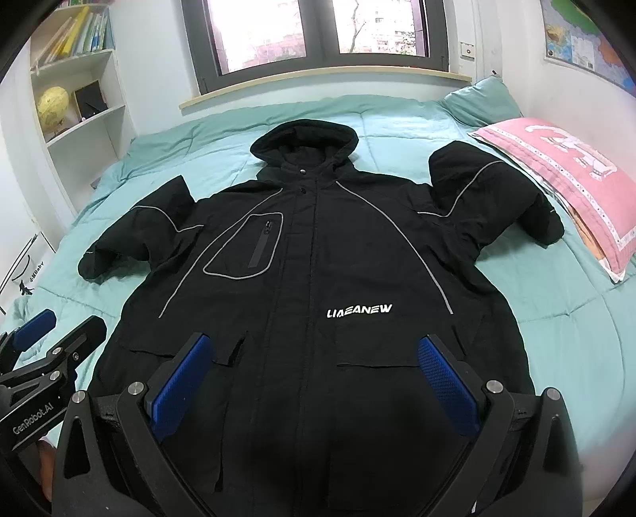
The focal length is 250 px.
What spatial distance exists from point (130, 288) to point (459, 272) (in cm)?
49.8

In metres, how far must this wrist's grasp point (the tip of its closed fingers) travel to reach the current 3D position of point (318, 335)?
0.11

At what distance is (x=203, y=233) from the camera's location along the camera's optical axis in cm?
39.0

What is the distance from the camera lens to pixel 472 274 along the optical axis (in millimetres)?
253

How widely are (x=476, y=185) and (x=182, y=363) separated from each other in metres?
0.38

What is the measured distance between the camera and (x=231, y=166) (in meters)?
0.59

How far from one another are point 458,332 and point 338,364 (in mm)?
128

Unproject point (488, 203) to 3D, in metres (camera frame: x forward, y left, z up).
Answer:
(0.260, -0.233, 0.085)

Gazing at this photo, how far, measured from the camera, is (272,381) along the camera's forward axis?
0.650 feet

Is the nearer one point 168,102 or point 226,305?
point 226,305

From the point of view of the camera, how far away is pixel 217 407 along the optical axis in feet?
0.59

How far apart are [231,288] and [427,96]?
0.99 metres

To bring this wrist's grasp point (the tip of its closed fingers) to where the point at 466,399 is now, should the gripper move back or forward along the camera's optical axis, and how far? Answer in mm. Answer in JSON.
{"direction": "back", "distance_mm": 68}

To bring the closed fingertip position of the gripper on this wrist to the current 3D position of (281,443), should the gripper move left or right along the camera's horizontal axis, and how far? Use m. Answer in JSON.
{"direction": "left", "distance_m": 0.029}

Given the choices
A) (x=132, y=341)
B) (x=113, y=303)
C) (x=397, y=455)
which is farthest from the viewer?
(x=113, y=303)

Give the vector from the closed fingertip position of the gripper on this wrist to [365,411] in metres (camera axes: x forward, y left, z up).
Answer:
(0.044, -0.039, -0.083)

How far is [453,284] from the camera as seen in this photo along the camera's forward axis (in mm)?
260

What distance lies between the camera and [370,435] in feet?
0.51

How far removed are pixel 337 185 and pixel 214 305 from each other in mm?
314

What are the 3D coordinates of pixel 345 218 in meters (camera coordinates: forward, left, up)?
(0.374, -0.046, 0.075)

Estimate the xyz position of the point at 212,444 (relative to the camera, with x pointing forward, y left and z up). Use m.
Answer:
(0.155, 0.090, -0.154)

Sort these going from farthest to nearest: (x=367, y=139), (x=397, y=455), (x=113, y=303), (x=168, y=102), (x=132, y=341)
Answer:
(x=168, y=102), (x=367, y=139), (x=113, y=303), (x=132, y=341), (x=397, y=455)

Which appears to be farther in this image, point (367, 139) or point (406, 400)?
point (367, 139)

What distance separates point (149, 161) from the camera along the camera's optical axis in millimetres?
805

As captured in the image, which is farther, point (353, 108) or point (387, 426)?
point (353, 108)

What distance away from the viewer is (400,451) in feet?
0.47

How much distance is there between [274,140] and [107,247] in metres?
0.45
